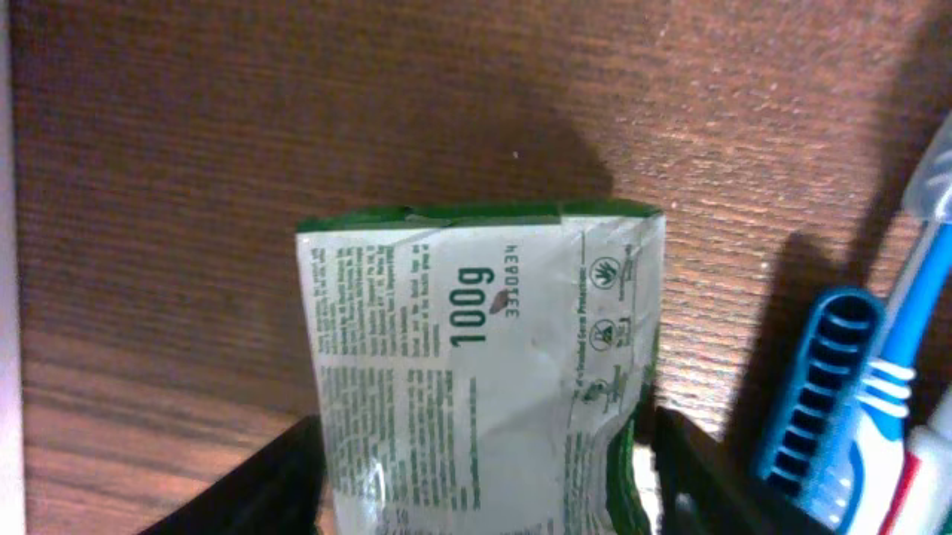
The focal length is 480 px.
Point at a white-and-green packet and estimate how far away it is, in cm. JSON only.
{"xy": [476, 342], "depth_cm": 6.6}
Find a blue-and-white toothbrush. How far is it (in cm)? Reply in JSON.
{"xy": [900, 357], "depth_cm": 8.5}
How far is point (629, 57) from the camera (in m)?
0.090
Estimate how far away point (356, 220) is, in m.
0.073
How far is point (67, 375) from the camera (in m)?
0.105
